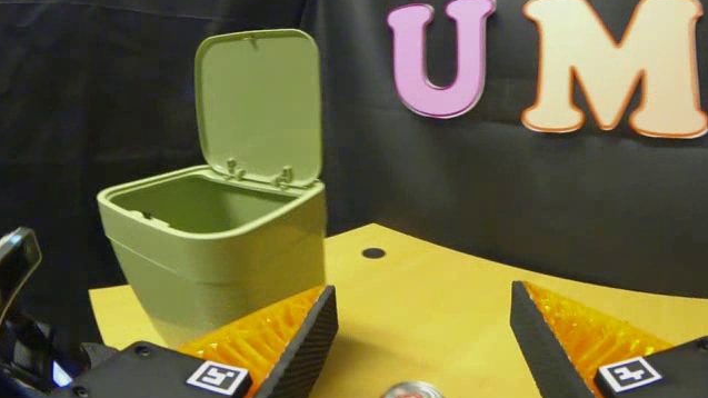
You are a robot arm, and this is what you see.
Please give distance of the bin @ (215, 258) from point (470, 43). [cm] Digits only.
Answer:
68
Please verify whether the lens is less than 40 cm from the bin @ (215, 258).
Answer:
Yes.
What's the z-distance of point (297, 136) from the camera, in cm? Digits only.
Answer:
37
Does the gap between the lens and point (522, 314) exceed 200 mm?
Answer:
No.
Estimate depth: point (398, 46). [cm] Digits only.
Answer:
81
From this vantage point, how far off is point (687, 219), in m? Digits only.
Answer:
0.43
